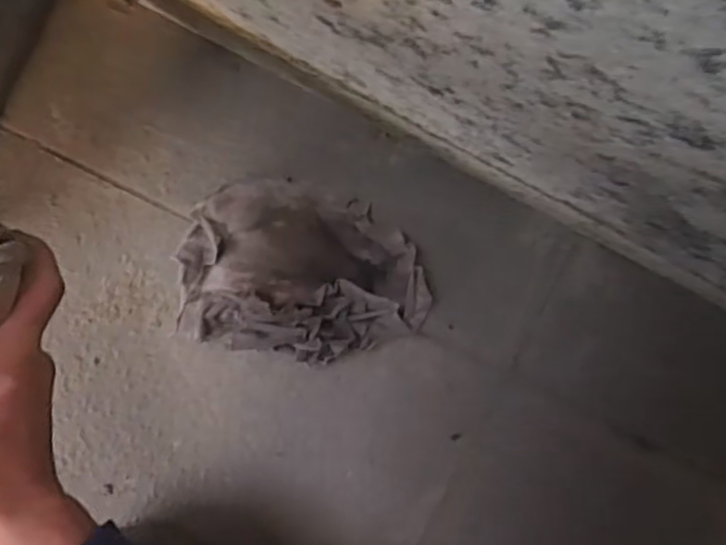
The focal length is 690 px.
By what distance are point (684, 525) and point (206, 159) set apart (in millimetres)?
429

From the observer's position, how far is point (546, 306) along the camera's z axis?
498mm

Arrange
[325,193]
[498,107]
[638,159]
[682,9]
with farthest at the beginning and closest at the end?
[325,193] → [498,107] → [638,159] → [682,9]

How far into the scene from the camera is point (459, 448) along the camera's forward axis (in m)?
0.505

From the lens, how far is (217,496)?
512 millimetres

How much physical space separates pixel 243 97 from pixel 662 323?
345mm

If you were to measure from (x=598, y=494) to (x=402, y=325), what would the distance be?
189 mm

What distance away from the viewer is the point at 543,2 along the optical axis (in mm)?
140

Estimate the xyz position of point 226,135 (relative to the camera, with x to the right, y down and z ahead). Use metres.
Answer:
(-0.095, -0.096, 0.487)

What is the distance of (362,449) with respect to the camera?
1.670ft

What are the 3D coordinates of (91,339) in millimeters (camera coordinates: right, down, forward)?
(-190, 46, 503)

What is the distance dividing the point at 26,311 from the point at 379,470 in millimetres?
264

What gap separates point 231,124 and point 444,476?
0.963 ft

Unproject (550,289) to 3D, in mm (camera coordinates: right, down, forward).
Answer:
(136, 12, 495)

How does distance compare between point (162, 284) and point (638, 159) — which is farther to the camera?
point (162, 284)

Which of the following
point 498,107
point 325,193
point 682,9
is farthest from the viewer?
point 325,193

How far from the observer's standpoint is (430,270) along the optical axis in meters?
0.493

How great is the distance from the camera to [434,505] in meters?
0.512

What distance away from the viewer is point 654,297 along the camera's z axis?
1.671 ft

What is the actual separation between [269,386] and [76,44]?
0.271 m

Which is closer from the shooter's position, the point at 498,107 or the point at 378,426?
the point at 498,107

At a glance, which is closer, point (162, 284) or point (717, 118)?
point (717, 118)

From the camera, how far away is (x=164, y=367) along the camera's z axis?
19.94 inches
